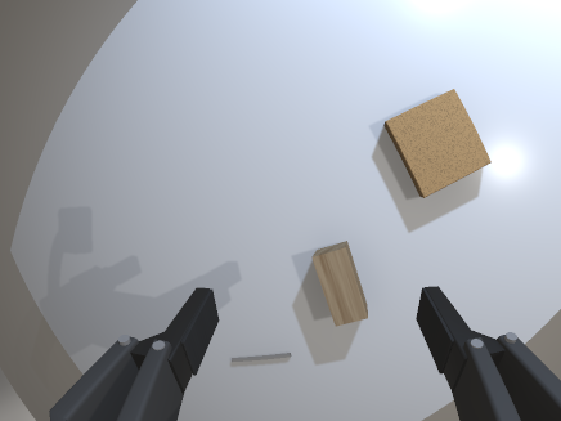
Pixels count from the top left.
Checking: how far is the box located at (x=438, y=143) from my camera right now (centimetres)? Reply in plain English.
The box located at (x=438, y=143) has a depth from the camera of 25.5 cm.
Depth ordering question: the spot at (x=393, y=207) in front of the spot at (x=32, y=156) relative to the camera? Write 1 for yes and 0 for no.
1
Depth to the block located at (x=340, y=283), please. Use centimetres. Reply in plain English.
In camera coordinates, the block located at (x=340, y=283) has a depth of 28.3 cm.
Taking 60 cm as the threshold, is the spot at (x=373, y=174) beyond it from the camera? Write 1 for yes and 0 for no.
0
